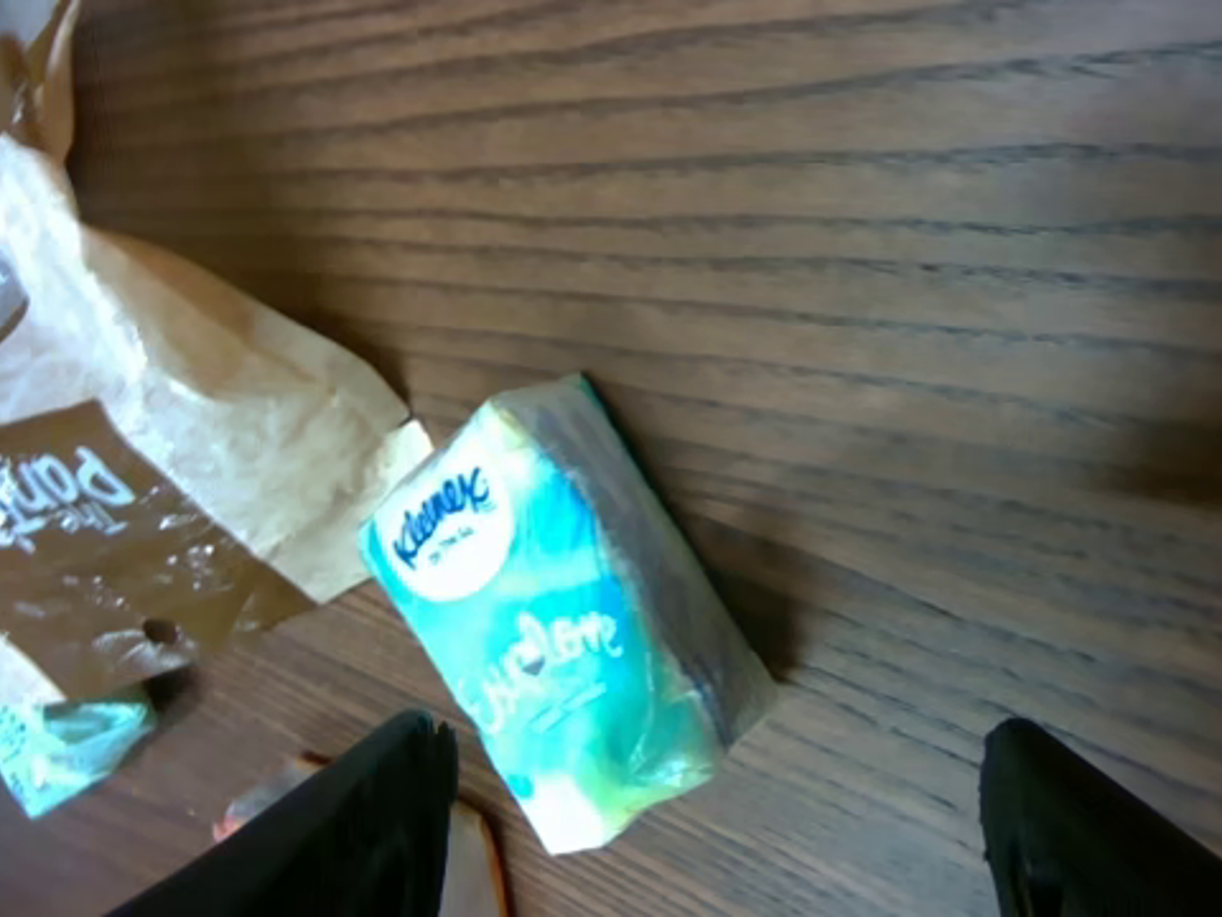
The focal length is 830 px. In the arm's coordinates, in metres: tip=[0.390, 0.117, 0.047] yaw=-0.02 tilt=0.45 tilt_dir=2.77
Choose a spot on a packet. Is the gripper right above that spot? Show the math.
Packet: pixel (525, 551)
Spot straight below the gripper: (866, 581)
Offset right in the image ≈ -0.051 m
Offset up in the image ≈ 0.006 m
Image right, in the arm's axes = (cos(yaw), sin(yaw)) = (cos(-0.02), sin(-0.02)) = (1.000, -0.020)
Image up, in the arm's axes = (-sin(yaw), cos(yaw)) = (0.020, 1.000)
Move = offset right × image right + offset up × image up = -0.051 × (1.000, -0.020) + 0.006 × (0.020, 1.000) = (-0.051, 0.007) m
New position = tip + move = (0.390, 0.117) + (-0.051, 0.007) = (0.339, 0.124) m
Length of the move = √((-0.051)² + 0.007²) = 0.051 m
Lined up (within 0.02 m)? 0.051 ≥ 0.02, so no
